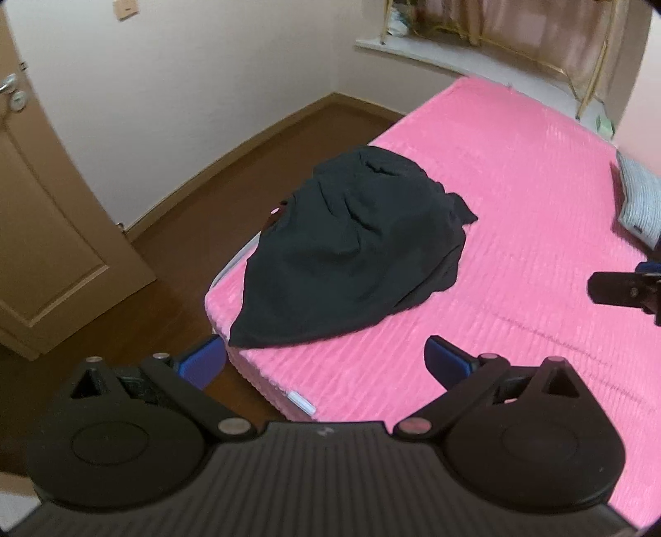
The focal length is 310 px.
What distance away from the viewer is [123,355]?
3.334 ft

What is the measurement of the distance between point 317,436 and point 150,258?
56.18 inches

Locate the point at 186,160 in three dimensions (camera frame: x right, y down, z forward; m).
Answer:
(-0.782, -0.651, 1.487)

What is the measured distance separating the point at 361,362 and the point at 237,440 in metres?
0.447

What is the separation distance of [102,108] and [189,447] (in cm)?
150.4

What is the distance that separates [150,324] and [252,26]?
156.2 cm

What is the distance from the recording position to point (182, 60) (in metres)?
1.084

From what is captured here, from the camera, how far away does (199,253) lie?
4.147 ft

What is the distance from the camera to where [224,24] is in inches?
42.96

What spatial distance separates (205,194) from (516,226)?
136.3cm

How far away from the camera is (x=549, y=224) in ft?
2.184

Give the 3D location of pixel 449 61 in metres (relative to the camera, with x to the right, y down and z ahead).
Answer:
(0.650, -1.170, 1.277)

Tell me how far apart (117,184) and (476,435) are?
168.3 centimetres

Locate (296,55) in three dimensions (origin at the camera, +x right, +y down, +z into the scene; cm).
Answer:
(-20.1, -136.4, 152.7)

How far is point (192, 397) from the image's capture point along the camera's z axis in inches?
2.90

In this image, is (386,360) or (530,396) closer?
(530,396)

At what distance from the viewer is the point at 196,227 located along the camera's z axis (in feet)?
4.365

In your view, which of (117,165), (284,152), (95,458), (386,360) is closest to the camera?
(95,458)

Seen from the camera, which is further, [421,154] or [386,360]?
[421,154]

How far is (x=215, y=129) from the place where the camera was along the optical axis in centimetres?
151.2

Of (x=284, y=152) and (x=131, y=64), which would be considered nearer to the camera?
(x=131, y=64)

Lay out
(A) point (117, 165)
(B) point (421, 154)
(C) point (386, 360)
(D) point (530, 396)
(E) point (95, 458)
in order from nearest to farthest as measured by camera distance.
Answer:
(E) point (95, 458), (D) point (530, 396), (C) point (386, 360), (B) point (421, 154), (A) point (117, 165)

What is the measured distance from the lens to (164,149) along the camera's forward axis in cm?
134.2
